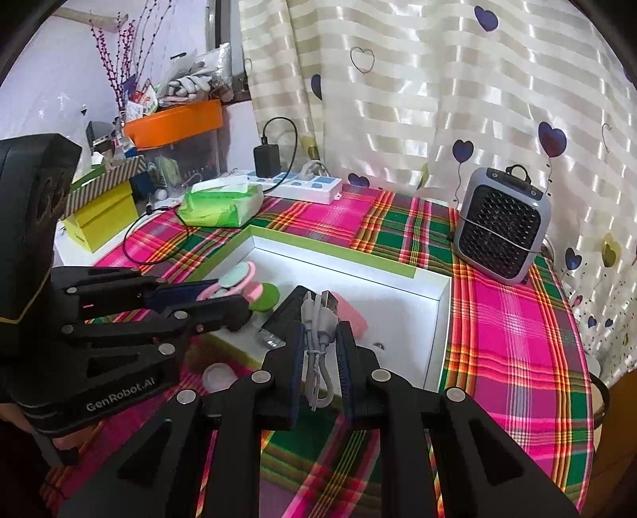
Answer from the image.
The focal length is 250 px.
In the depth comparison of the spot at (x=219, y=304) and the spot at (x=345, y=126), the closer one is the spot at (x=219, y=304).
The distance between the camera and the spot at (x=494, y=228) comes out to 23.6 cm.
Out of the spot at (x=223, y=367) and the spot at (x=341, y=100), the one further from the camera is the spot at (x=341, y=100).
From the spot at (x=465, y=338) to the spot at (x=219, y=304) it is 21.8 cm.
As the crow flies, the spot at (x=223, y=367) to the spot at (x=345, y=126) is 43.5 cm.
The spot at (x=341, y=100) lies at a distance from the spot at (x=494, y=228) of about 33.5 cm.
